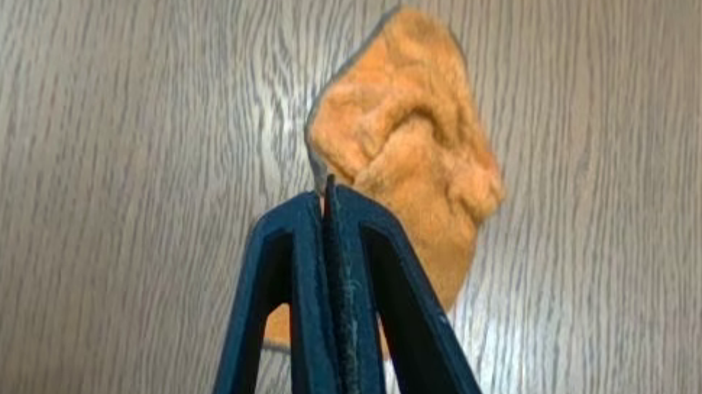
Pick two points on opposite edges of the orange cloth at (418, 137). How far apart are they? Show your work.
Physical size ~ 14.0 cm
Opposite edges: (350, 61), (488, 215)
Apparent size = sqrt((488 - 350)**2 + (215 - 61)**2) = 207 px
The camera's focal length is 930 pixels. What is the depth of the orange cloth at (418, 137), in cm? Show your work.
Distance from the camera = focal length * physical size / apparent size = 930 * 14.0 / 207 = 62.9 cm
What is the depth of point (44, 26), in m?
0.640
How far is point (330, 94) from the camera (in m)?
0.621
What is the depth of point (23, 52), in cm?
63.8
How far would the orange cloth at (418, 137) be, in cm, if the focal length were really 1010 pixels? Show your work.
Distance from the camera = focal length * physical size / apparent size = 1010 * 14.0 / 207 = 68.3 cm
